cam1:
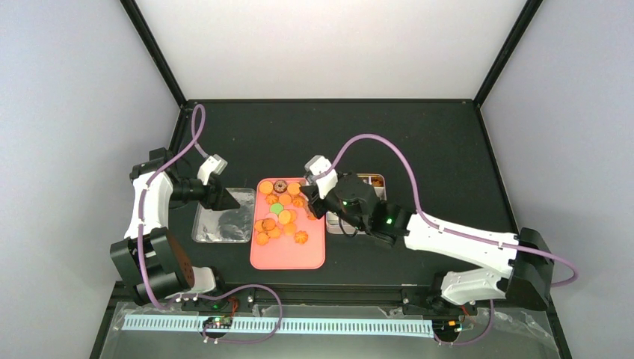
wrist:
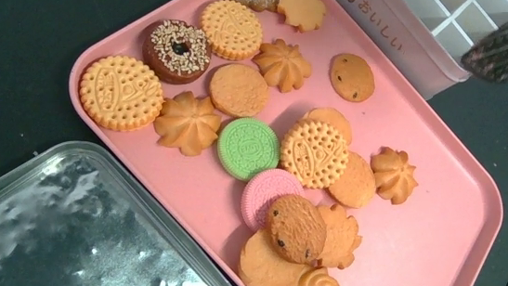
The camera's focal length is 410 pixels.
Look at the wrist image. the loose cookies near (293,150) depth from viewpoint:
10.8 inches
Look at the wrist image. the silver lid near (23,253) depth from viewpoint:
8.2 inches
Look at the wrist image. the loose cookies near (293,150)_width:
2.0 inches
